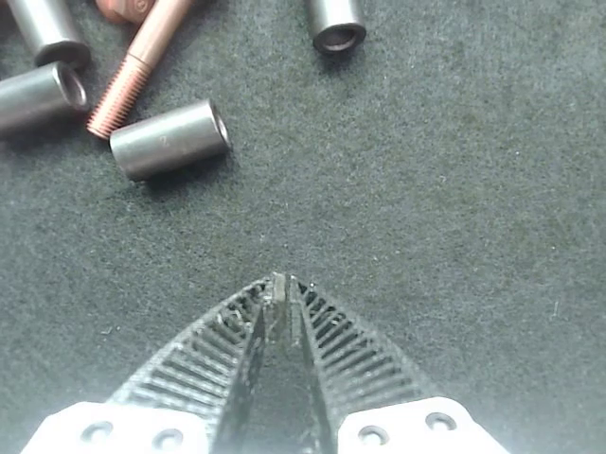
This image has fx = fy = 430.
The depth of the spot at x=18, y=39 minus the depth of the spot at x=546, y=239 comes out to 27 millimetres.
The depth of the spot at x=247, y=297 is 119 millimetres.
The spot at x=306, y=81 lies at roughly 152 millimetres from the camera.
The z-distance from the camera to the spot at x=390, y=312 is 142 millimetres.
The camera's distance to the spot at x=411, y=102 comes out to 147 millimetres.
